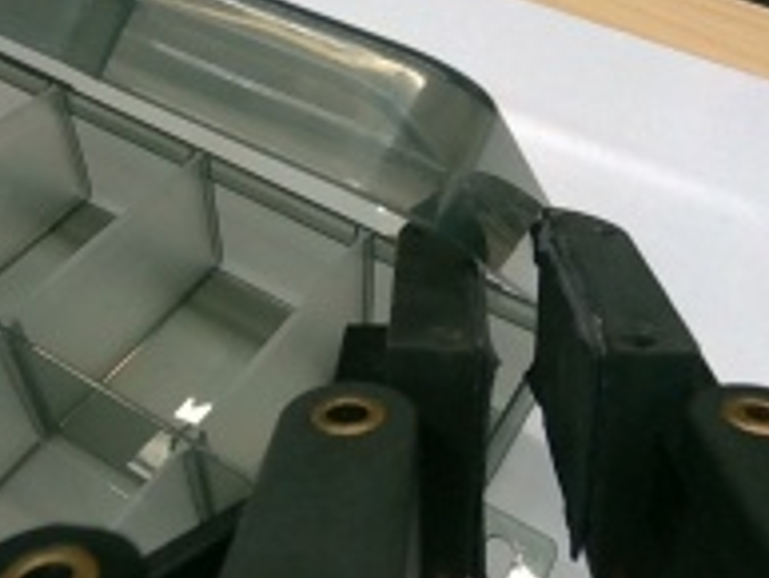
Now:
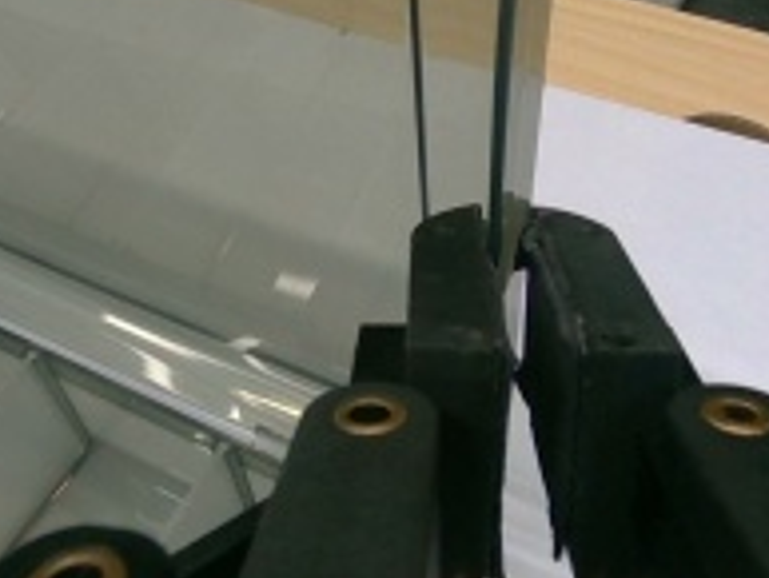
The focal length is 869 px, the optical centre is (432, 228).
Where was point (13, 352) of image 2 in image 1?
[174, 158]
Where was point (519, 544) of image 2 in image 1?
hidden
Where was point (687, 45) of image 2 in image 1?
[741, 25]
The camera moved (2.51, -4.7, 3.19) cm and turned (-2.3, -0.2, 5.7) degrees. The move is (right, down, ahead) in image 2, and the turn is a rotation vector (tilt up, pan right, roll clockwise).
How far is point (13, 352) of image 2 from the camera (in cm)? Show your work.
In image 1: (174, 158)
Lens distortion: small
Without the rotation = (174, 158) rotated by (2.3, 0.2, -5.7) degrees = (169, 149)
Parallax in y = 149 − 352 = -203 px
Pixels from centre = 149 − 228 = -79 px
Depth = (focal length × move down − pixels from centre × move ahead) ÷ parallax = (869 × (-4.7) − (-79) × 3.19) ÷ (-203) = (-4084.3 − (-252.01)) ÷ (-203) = -3832.29 ÷ (-203) = 18.9 cm
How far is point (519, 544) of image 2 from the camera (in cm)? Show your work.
In image 1: hidden, so can't triangulate
Estimated depth ≈ 19.7 cm
